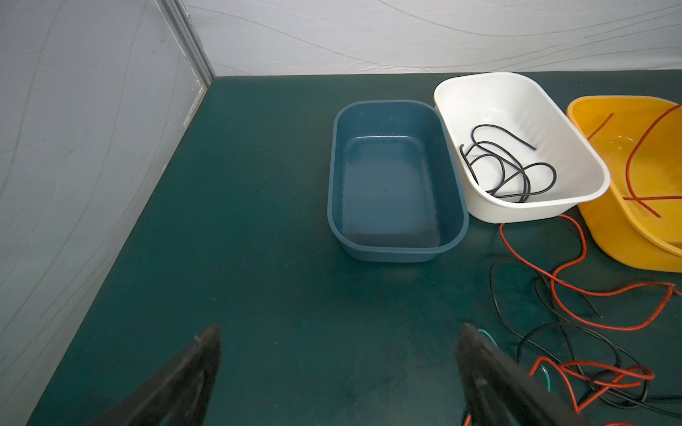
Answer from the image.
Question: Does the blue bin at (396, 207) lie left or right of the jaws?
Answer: Right!

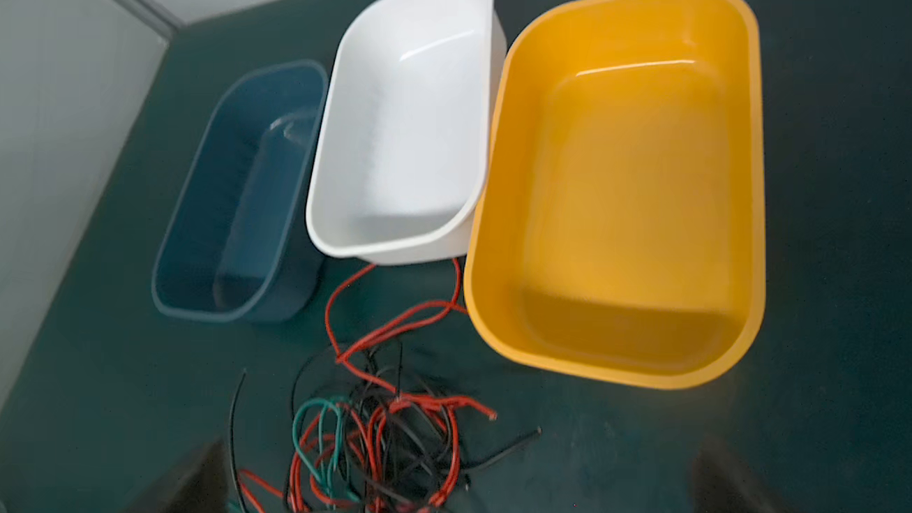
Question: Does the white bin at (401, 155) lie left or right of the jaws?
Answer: Left!

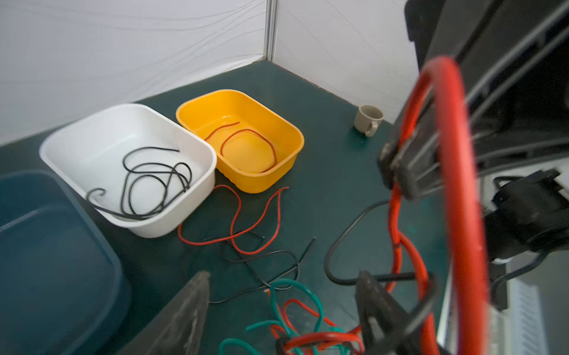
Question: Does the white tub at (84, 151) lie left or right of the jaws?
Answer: Left!

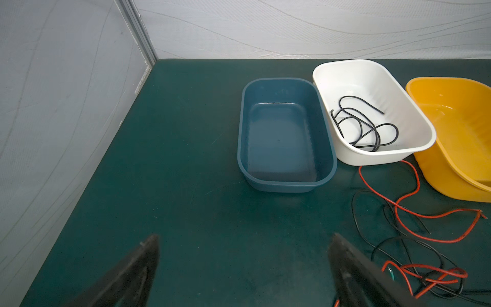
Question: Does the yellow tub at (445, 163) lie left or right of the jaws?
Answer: Right!

